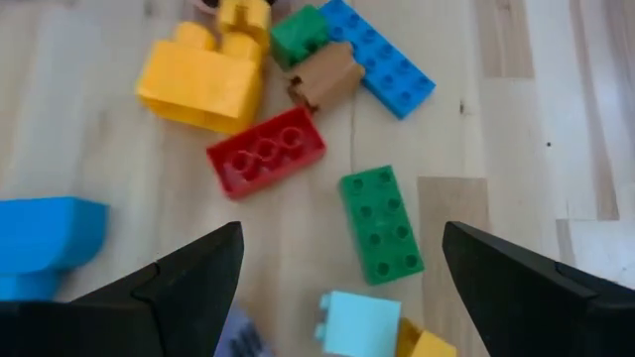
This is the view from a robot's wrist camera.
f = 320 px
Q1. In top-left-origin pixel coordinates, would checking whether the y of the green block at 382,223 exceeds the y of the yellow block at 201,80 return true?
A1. Yes.

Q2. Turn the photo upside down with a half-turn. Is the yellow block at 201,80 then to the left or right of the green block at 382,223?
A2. Right.

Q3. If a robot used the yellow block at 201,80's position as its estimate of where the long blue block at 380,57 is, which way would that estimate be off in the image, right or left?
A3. Left.

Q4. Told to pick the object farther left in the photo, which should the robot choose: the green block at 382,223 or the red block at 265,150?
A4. The red block.

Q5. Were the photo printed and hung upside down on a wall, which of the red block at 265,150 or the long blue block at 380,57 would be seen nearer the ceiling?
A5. The red block.

